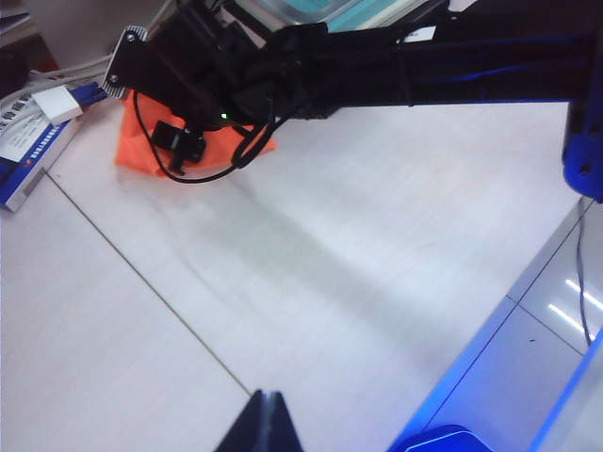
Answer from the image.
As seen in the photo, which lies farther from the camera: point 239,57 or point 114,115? Point 114,115
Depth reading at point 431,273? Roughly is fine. 50 cm
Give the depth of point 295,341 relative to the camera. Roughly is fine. 45 cm
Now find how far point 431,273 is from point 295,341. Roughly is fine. 18 cm
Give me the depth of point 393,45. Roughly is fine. 29 cm
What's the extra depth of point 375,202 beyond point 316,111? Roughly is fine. 18 cm
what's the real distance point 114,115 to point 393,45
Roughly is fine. 43 cm
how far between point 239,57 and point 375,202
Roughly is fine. 24 cm
